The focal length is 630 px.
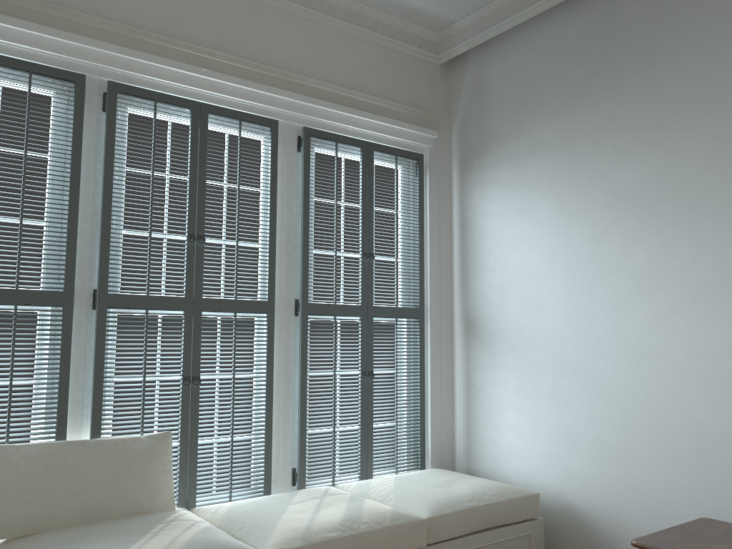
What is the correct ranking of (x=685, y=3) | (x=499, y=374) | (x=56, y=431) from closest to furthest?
1. (x=56, y=431)
2. (x=685, y=3)
3. (x=499, y=374)

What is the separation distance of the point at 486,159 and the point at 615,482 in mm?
1936

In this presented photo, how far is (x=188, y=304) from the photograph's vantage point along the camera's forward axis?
9.80ft

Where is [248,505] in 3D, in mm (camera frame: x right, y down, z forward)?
(-527, 1033, 2840)

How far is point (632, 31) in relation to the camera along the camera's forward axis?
311 centimetres

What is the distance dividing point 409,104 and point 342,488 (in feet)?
7.59

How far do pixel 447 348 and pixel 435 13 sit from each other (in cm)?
204

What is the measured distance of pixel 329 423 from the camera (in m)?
3.40

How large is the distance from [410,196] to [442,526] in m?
1.98

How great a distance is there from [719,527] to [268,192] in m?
2.50

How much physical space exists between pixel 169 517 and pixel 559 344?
2063mm

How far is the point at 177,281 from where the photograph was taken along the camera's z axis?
2.97 m

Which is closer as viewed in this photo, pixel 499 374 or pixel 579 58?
pixel 579 58

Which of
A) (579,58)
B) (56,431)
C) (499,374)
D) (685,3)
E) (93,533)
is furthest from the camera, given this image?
(499,374)

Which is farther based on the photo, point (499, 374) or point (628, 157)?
point (499, 374)

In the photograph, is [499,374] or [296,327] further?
[499,374]

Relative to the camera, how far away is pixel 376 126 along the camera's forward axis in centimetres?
377

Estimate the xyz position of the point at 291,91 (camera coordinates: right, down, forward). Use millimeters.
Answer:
(-405, -991, 3441)

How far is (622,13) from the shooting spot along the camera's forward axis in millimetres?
3162

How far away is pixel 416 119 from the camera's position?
3968 millimetres

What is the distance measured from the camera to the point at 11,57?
263 centimetres

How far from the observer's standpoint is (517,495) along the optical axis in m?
3.13

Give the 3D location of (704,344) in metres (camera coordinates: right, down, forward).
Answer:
(1.46, 0.30, 2.73)
